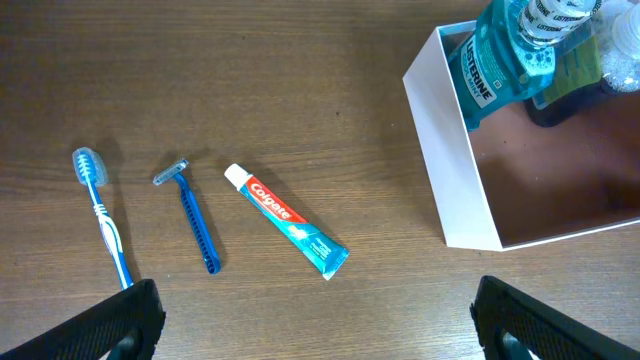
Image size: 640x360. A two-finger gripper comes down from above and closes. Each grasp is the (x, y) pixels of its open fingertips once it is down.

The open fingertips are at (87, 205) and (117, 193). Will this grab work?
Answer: Yes

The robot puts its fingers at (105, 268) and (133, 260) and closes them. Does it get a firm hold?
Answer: No

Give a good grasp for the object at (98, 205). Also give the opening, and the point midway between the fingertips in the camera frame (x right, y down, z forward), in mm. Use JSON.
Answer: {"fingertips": [[93, 221], [125, 211]], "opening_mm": 32, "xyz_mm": [-206, 35, 315]}

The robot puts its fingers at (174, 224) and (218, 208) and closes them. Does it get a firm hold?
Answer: Yes

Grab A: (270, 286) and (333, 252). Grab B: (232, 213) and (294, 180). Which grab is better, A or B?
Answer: B

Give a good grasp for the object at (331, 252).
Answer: [[269, 234], [302, 202]]

